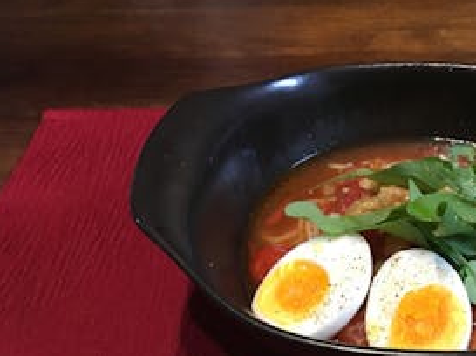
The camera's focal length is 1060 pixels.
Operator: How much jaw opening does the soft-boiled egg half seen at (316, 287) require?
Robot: about 40 mm
